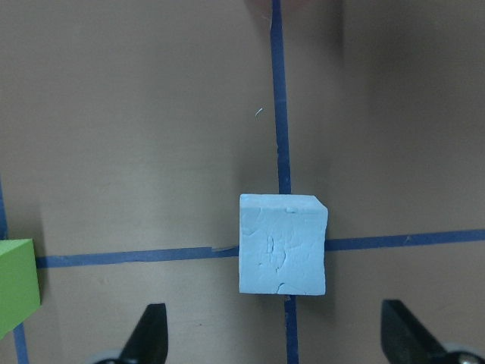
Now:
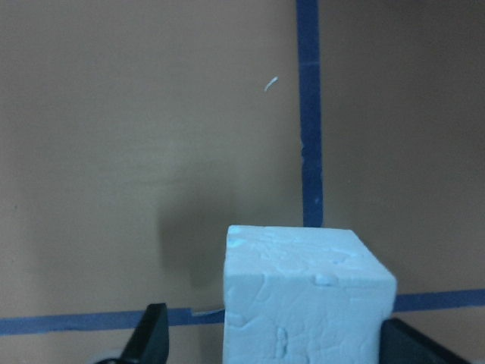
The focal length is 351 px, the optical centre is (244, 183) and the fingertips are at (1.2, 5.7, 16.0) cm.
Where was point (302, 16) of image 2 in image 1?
[276, 74]
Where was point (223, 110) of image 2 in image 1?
[232, 126]
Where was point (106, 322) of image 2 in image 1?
[159, 256]
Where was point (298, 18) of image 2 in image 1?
[273, 76]
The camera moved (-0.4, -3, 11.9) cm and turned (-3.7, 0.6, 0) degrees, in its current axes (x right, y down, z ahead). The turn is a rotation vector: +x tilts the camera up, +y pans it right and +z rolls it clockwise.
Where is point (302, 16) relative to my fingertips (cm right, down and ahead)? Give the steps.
Match in image 1: (276, 74)
Lens distortion: small
Without the rotation = (276, 74) rotated by (3.7, -0.6, 0) degrees = (273, 49)
Shift in y = 49 − 16 = 33 px
Pixels from centre = 49 − 183 = -134 px
Depth = (focal length × move down − pixels from centre × move ahead) / shift = (351 × (-3) − (-134) × 11.9) / 33 = (-1053 − (-1594.6)) / 33 = 541.6 / 33 = 16.4 cm
Right of the camera = (x − centre x) × depth / focal length = (302 − 244) × 16.4 / 351 = 2.7 cm
Down from the camera = (y − centre y) × depth / focal length = (16 − 183) × 16.4 / 351 = -7.8 cm
From the fingertips = (right, down, depth) − fingertips = (2.7, -7.8, 16.4) − (1.2, 5.7, 16.0) = (1.5, -13.5, 0.4) cm
Between the fingers? no
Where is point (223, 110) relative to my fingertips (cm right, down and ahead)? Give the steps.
Match in image 1: (232, 126)
Lens distortion: small
Without the rotation = (232, 126) rotated by (3.7, -0.6, 0) degrees = (228, 102)
Shift in y = 102 − 110 = -8 px, too small to triangulate
Depth by eye ≈ 16.5 cm
Right of the camera = (x − centre x) × depth / focal length = (223 − 244) × 16.5 / 351 = -1.0 cm
Down from the camera = (y − centre y) × depth / focal length = (110 − 183) × 16.5 / 351 = -3.4 cm
From the fingertips = (right, down, depth) − fingertips = (-1.0, -3.4, 16.5) − (1.2, 5.7, 16.0) = (-2.2, -9.1, 0.5) cm
Between the fingers? no
